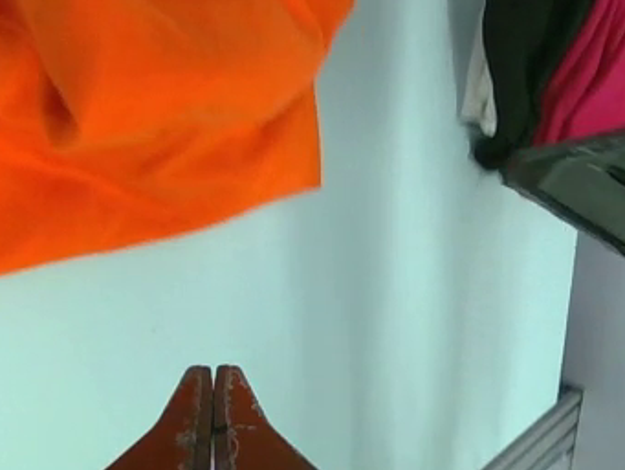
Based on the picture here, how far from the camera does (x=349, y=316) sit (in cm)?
46.5

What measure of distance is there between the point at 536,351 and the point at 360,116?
0.37 meters

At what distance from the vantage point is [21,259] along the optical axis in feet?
0.87

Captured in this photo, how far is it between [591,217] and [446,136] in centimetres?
21.6

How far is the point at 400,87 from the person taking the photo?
45.3cm

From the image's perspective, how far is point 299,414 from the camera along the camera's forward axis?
44.7 cm

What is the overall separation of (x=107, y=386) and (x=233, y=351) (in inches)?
3.24

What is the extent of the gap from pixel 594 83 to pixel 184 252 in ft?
0.99

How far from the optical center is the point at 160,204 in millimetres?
309

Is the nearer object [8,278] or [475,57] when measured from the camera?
[8,278]

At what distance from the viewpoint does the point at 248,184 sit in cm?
34.3

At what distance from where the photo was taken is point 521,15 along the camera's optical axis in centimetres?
46.7

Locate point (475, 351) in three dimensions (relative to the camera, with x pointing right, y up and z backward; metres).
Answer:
(0.132, -0.097, -0.604)

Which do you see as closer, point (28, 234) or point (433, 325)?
point (28, 234)

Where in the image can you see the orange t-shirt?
(88,54)

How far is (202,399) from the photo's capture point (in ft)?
0.38

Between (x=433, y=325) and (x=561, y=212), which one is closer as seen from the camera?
(x=561, y=212)

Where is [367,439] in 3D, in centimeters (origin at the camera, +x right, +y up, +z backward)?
(3.9, -14.7, -51.2)
